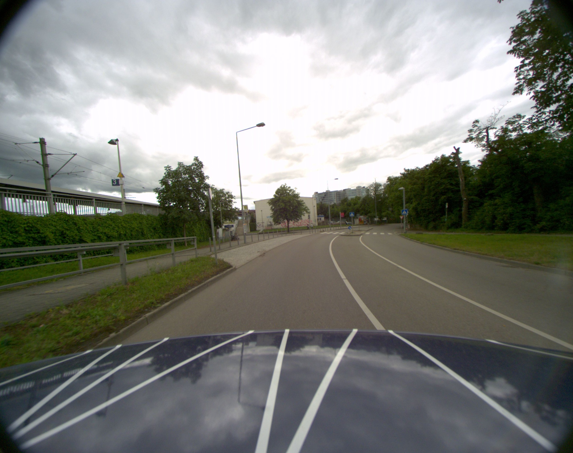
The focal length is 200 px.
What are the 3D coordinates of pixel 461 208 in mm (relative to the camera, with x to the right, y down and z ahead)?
(20688, -2462, 23968)

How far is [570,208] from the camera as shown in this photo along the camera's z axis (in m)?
14.5

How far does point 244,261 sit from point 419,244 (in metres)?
13.1

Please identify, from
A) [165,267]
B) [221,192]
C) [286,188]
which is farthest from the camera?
[286,188]

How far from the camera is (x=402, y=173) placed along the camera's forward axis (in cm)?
4361

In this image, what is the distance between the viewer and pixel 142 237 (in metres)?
15.5

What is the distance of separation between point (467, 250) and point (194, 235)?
26004 mm

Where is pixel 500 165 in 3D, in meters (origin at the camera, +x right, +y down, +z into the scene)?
(18.42, -5.45, 17.43)

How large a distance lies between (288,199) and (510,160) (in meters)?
30.8

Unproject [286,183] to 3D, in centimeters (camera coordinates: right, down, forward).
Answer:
(-29, -1018, 4531)

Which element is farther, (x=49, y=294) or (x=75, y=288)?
(x=75, y=288)

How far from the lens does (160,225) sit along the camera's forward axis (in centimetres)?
1809

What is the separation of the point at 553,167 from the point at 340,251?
19.2m

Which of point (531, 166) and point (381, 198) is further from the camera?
point (381, 198)

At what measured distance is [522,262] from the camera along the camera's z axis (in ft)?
23.9

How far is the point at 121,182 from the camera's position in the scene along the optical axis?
1526cm

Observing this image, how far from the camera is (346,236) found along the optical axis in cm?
2510

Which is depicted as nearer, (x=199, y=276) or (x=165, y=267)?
(x=199, y=276)

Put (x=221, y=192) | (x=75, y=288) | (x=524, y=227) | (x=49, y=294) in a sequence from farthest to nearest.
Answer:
(x=221, y=192)
(x=524, y=227)
(x=75, y=288)
(x=49, y=294)

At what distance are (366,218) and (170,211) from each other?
6075 cm

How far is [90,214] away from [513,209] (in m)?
31.2

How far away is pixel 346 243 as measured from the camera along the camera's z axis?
17094 mm

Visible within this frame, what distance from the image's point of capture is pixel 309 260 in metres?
9.86
